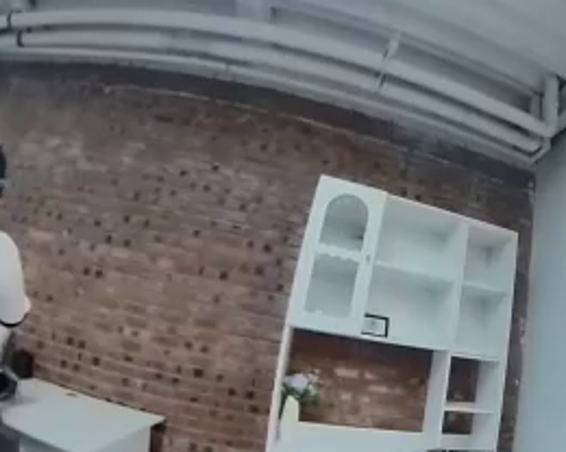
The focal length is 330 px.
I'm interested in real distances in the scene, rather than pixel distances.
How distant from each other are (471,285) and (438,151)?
37.26 inches

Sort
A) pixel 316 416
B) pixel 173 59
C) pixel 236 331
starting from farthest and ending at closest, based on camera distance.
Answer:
pixel 173 59, pixel 236 331, pixel 316 416

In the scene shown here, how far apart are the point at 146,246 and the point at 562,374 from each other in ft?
7.10

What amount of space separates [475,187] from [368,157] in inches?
26.61

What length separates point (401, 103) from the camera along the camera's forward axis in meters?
1.75

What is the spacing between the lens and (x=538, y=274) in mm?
1465

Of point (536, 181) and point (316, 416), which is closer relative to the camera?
point (316, 416)

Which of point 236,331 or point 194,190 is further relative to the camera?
point 194,190

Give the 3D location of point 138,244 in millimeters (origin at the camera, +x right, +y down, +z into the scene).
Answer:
(-726, 76, 1773)

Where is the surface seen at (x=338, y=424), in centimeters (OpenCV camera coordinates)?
(19.5, 93.3, 139.7)

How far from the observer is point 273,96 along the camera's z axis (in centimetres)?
201.9

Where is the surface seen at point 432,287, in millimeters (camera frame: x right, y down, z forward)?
(704, 295, 1468)

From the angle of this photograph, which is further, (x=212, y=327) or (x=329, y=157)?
(x=329, y=157)

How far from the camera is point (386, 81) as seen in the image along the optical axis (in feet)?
5.43

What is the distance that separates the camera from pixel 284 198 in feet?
5.89

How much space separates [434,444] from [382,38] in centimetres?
219.8

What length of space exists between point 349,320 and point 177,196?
3.635ft

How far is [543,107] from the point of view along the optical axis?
1.46 meters

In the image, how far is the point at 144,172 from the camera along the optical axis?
1900 millimetres

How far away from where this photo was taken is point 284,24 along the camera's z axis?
2016mm

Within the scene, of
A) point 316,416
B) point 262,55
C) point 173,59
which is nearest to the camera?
point 316,416

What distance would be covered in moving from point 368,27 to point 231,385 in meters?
2.02

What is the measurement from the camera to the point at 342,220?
1470mm
